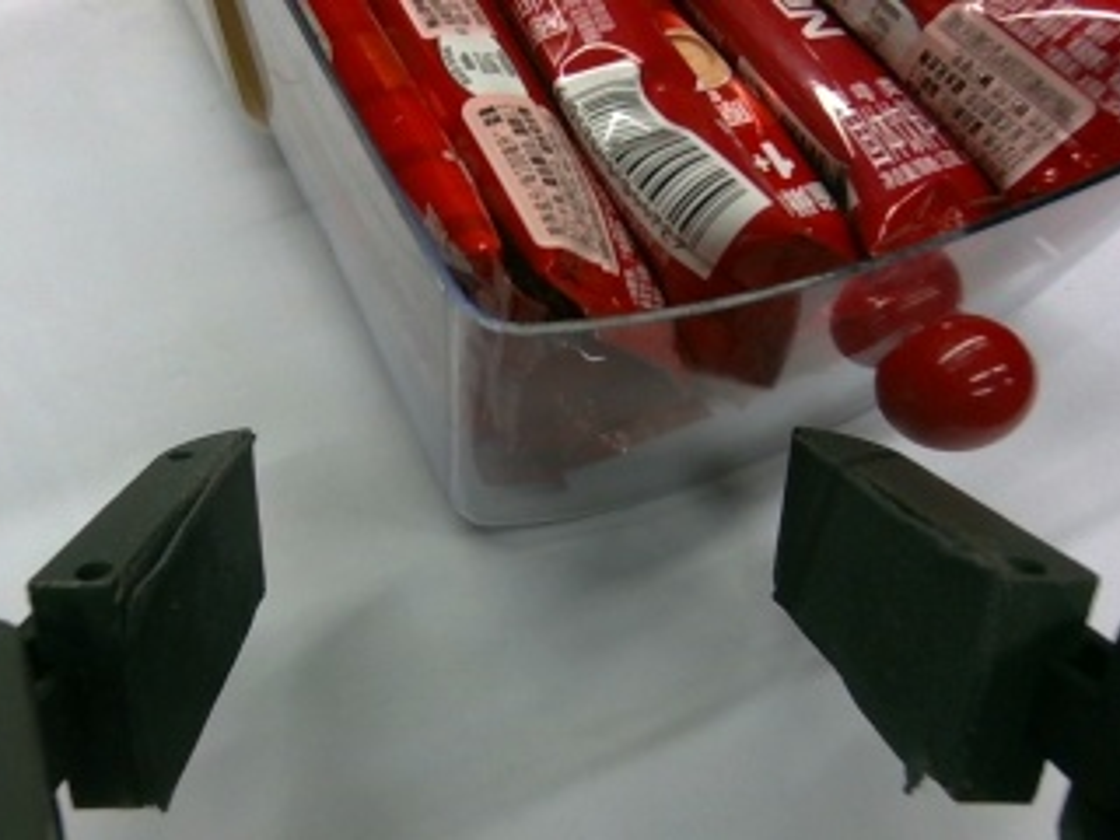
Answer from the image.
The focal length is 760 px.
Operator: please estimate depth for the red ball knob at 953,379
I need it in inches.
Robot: 3.6
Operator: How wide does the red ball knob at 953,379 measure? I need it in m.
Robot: 0.017
